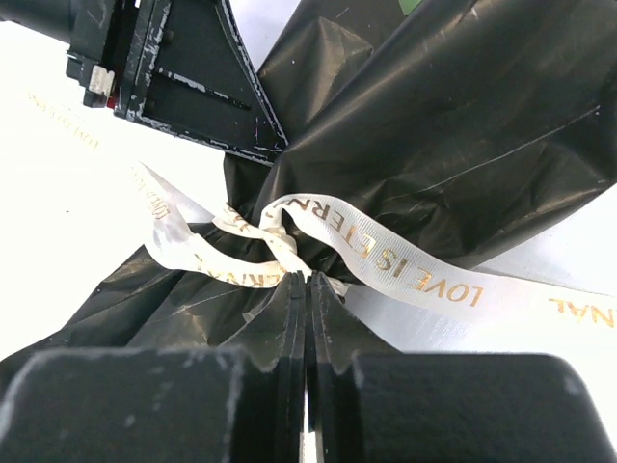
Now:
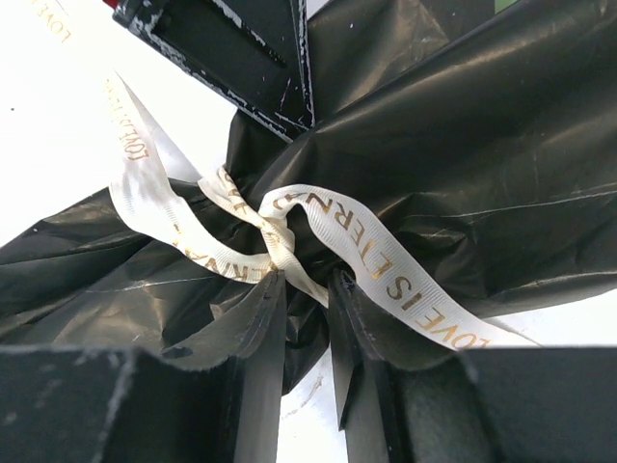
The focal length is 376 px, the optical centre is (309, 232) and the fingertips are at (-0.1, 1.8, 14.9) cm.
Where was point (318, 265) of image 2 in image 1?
[324, 261]
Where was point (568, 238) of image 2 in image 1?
[522, 184]
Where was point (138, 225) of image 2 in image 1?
[170, 263]
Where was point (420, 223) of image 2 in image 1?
[398, 203]
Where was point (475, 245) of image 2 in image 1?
[448, 210]
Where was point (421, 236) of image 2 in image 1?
[401, 214]
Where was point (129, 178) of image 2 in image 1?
[157, 232]
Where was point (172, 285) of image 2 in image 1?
[206, 302]
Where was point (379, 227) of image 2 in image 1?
[356, 213]
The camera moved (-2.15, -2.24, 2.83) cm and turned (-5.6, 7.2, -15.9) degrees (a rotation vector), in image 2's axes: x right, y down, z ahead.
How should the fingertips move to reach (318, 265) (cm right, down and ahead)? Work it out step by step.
Same point in image 1: (324, 261)
Lens distortion: small
Without the rotation = (324, 261) rotated by (5.6, -7.2, 15.9) degrees = (274, 221)
Shift in x = 274 - 318 = -44 px
Pixels from centre = 274 - 309 = -35 px
Depth = (focal length × move right - pixels from centre × move ahead) / shift = (376 × (-2.15) - (-35) × 2.83) / (-44) = (-808.4 - (-99.05)) / (-44) = -709.35 / (-44) = 16.1 cm
Right of the camera = (x - centre x) × depth / focal length = (318 - 309) × 16.1 / 376 = 0.4 cm
Down from the camera = (y - centre y) × depth / focal length = (265 - 232) × 16.1 / 376 = 1.4 cm
From the fingertips = (right, down, depth) - fingertips = (0.4, 1.4, 16.1) - (-0.1, 1.8, 14.9) = (0.5, -0.4, 1.2) cm
Would closing now pinch that exact spot? maybe
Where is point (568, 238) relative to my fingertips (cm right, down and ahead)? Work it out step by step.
Same point in image 1: (522, 184)
Lens distortion: small
Without the rotation = (522, 184) rotated by (5.6, -7.2, 15.9) degrees = (475, 202)
Shift in x = 475 - 568 = -93 px
Pixels from centre = 475 - 309 = 166 px
Depth = (focal length × move right - pixels from centre × move ahead) / shift = (376 × (-2.15) - 166 × 2.83) / (-93) = (-808.4 - 469.78) / (-93) = -1278.18 / (-93) = 13.7 cm
Right of the camera = (x - centre x) × depth / focal length = (568 - 309) × 13.7 / 376 = 9.4 cm
Down from the camera = (y - centre y) × depth / focal length = (238 - 232) × 13.7 / 376 = 0.2 cm
From the fingertips = (right, down, depth) - fingertips = (9.4, 0.2, 13.7) - (-0.1, 1.8, 14.9) = (9.5, -1.6, -1.2) cm
Would closing now pinch that exact spot? no
